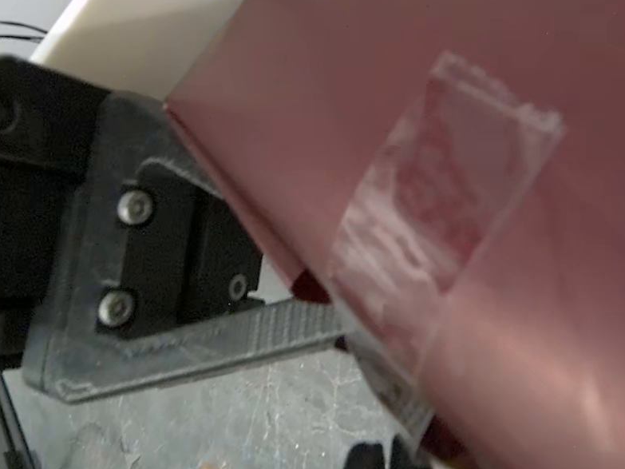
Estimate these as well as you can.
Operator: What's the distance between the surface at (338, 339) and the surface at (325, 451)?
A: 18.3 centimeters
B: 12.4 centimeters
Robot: B
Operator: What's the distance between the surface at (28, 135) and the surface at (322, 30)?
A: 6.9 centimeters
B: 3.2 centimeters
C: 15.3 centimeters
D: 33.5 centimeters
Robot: A
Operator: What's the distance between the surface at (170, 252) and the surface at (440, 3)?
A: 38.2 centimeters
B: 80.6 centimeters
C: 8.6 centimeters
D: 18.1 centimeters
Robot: C
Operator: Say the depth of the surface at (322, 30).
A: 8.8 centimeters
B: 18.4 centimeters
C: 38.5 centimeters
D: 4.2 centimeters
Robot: A
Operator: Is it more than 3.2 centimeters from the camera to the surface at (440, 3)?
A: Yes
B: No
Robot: A
